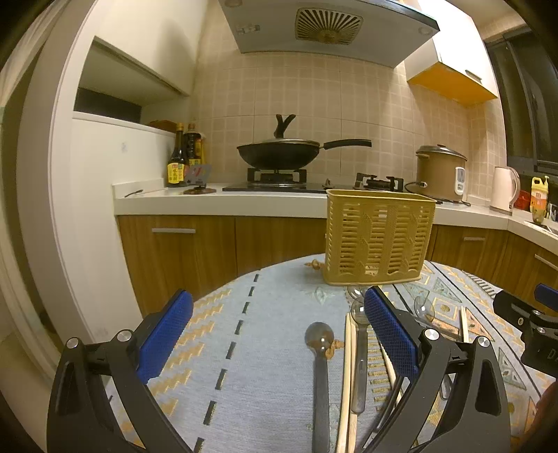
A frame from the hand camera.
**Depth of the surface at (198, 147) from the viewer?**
About 0.903 metres.

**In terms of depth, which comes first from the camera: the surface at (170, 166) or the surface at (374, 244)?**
The surface at (374, 244).

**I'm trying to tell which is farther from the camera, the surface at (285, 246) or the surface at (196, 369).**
The surface at (285, 246).

